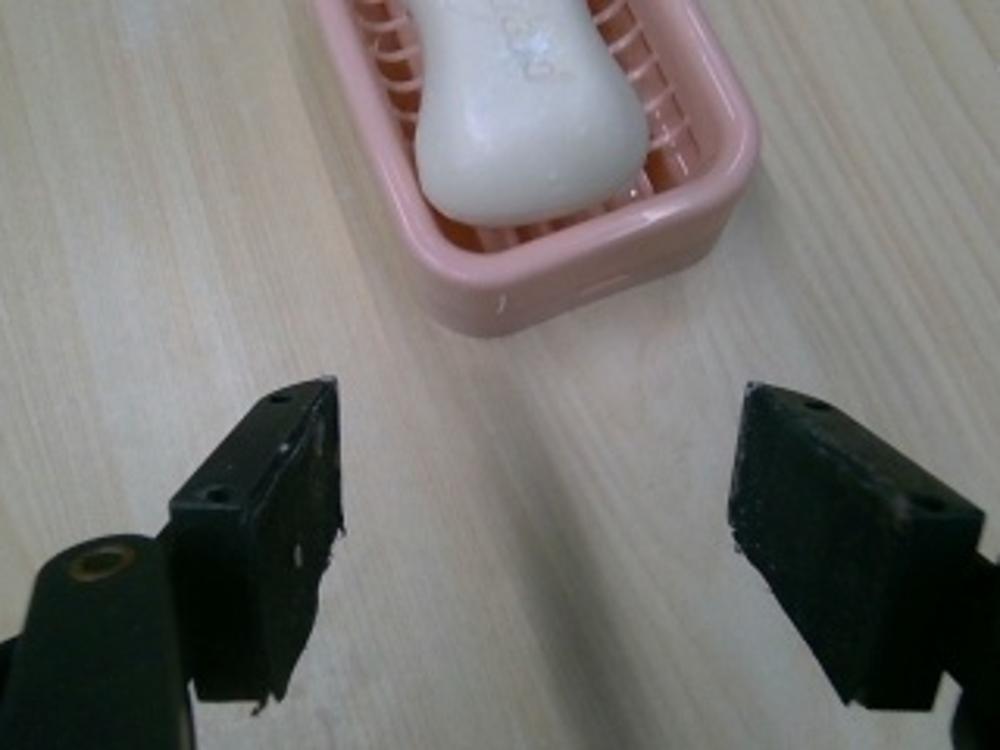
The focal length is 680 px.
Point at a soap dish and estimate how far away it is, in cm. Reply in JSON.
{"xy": [501, 276], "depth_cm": 14.7}
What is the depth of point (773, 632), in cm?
15.9
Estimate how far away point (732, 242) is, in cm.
18.1
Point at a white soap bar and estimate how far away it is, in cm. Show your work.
Pixel: (529, 120)
Opposite edges: (420, 115), (638, 102)
Size in the image = √((638 − 420)² + (115 − 102)²) = 218 px
True size ≈ 4.7 cm
Depth = focal length × true size ÷ size in the image = 680 × 4.7 ÷ 218 = 14.7 cm
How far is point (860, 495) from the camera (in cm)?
7.2
